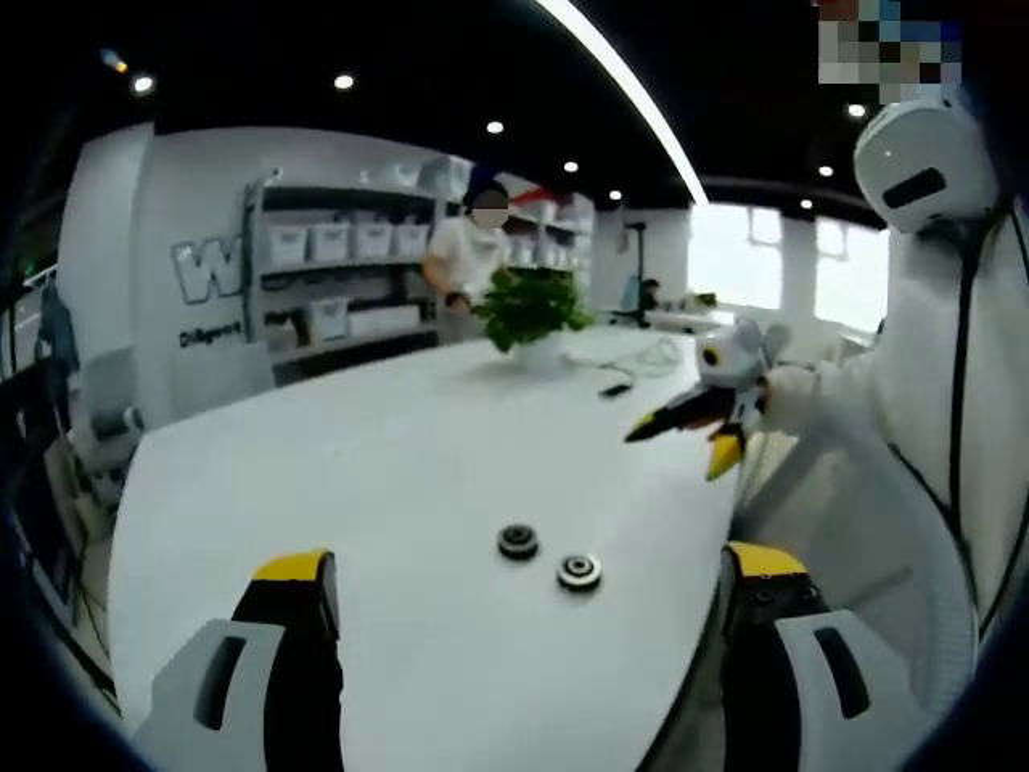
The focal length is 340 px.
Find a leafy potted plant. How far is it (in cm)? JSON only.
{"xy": [531, 304], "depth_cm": 91.5}
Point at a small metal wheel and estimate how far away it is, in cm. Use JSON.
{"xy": [581, 570], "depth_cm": 28.4}
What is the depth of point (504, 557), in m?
0.328
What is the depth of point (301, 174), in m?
1.914
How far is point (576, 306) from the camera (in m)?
0.955
